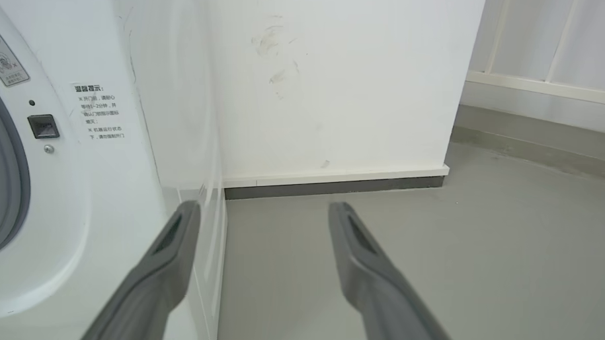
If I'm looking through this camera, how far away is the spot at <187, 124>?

448 mm

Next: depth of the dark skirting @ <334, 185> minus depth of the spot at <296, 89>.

140 mm

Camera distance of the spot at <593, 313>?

671 mm

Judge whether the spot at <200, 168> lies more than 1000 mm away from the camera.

no

